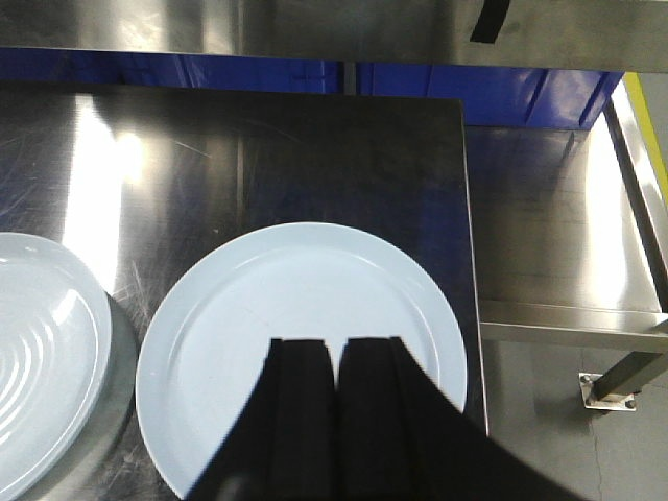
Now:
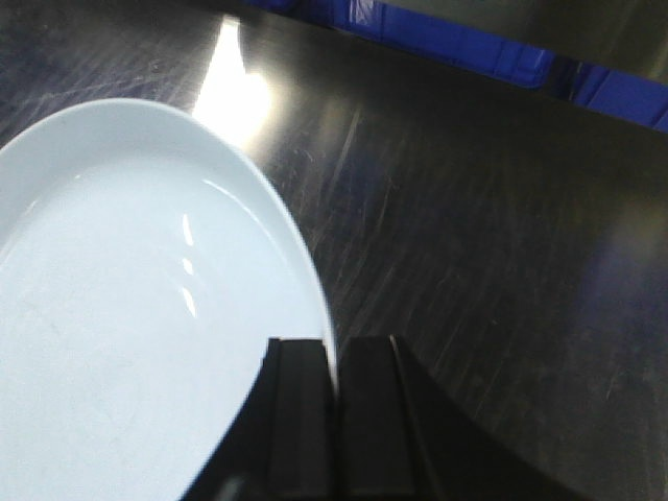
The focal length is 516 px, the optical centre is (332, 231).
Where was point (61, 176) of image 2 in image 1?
out of view
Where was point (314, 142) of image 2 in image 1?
[64, 155]
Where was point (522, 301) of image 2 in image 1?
[224, 214]
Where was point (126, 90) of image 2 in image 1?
out of view
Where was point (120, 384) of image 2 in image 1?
out of view
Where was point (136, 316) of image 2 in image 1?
out of view
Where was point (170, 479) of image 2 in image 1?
out of view
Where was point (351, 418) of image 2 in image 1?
on the gripper
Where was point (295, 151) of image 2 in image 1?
[50, 164]
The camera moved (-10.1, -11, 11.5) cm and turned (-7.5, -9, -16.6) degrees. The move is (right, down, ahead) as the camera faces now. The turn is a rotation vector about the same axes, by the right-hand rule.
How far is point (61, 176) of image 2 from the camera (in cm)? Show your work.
In image 1: out of view, so can't triangulate
Depth ≈ 17.1 cm
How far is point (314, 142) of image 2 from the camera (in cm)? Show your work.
In image 1: (64, 155)
Lens distortion: small
Corrected for the turn = (64, 155) rotated by (7.5, 9, 16.6) degrees = (192, 31)
Shift in x = 192 - 314 = -122 px
Pixels from centre = 192 - 332 = -140 px
Depth = (focal length × move right - pixels from centre × move ahead) / shift = (516 × (-10.1) - (-140) × 11.5) / (-122) = (-5211.6 - (-1610)) / (-122) = -3601.6 / (-122) = 29.5 cm
